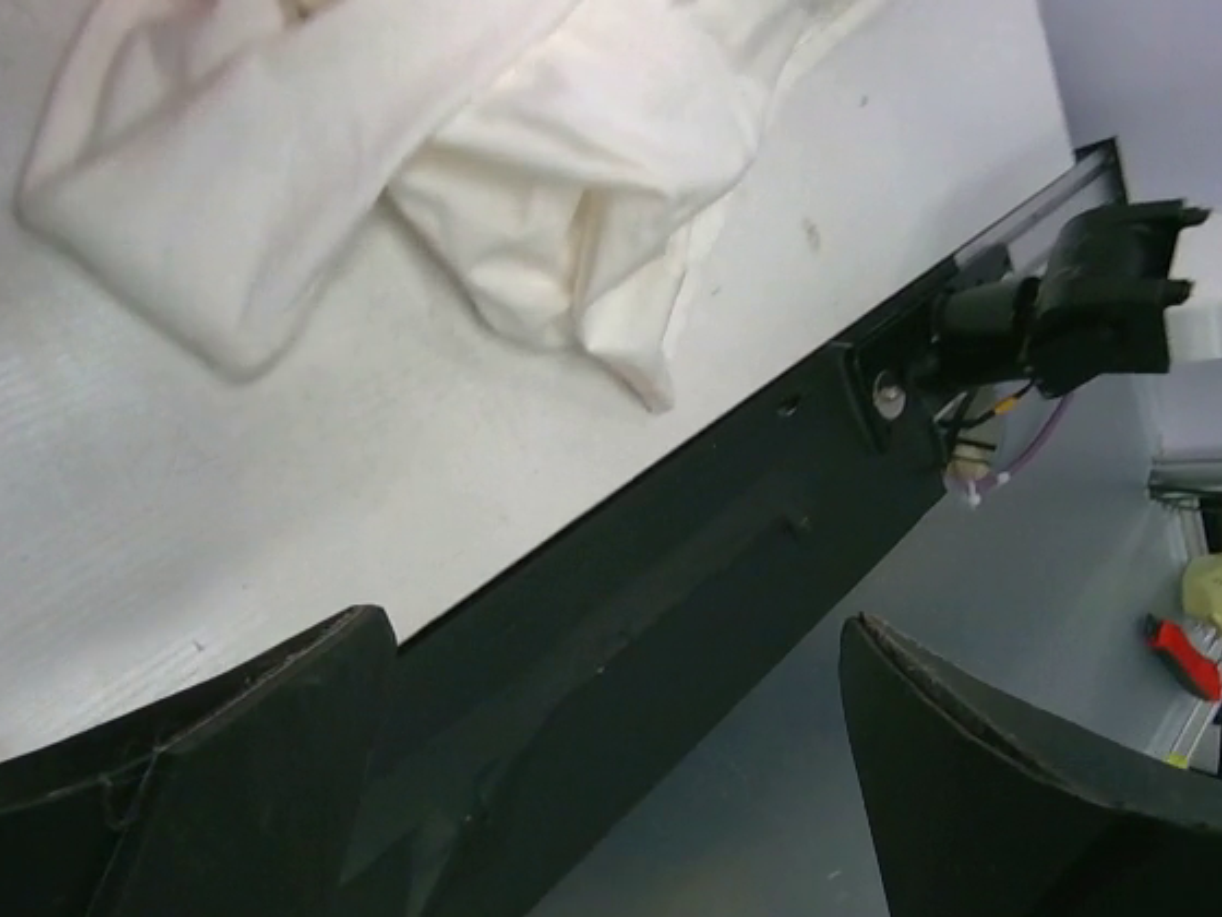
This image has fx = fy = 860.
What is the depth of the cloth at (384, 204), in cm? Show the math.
True size ≈ 23.8 cm
Opposite edges: (18, 204), (716, 204)
Apparent size = 716 − 18 = 698 px
Depth = focal length × true size / apparent size = 860 × 23.8 / 698 = 29.3 cm
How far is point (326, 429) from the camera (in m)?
0.318
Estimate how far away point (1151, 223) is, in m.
0.437
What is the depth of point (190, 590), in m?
0.291
